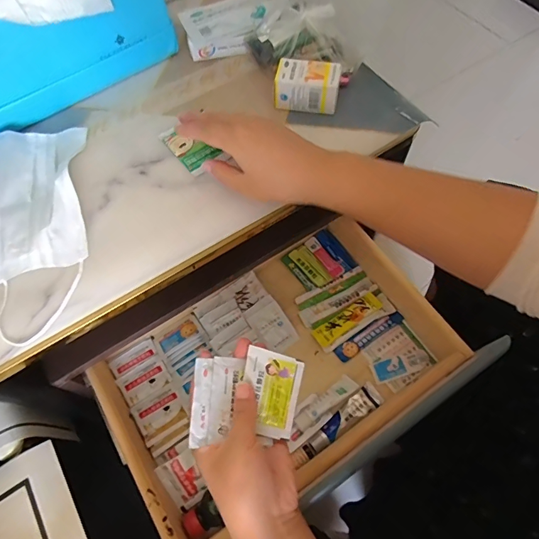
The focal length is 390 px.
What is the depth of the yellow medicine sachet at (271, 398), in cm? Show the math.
Edges: (277, 352), (260, 435)
Actual size ≈ 7.2 cm
Size in pixels = √((277 - 260)² + (435 - 352)²) = 85 px
Depth = focal length × actual size / size in pixels = 390 × 7.2 / 85 = 33.0 cm
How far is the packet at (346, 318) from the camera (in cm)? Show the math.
Edges: (317, 343), (379, 299)
Actual size ≈ 11.0 cm
Size in pixels = √((379 - 317)² + (343 - 299)²) = 76 px
Depth = focal length × actual size / size in pixels = 390 × 11.0 / 76 = 56.4 cm
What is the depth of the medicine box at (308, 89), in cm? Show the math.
Edges: (274, 82), (339, 89)
Actual size ≈ 7.0 cm
Size in pixels = √((339 - 274)² + (89 - 82)²) = 65 px
Depth = focal length × actual size / size in pixels = 390 × 7.0 / 65 = 42.0 cm
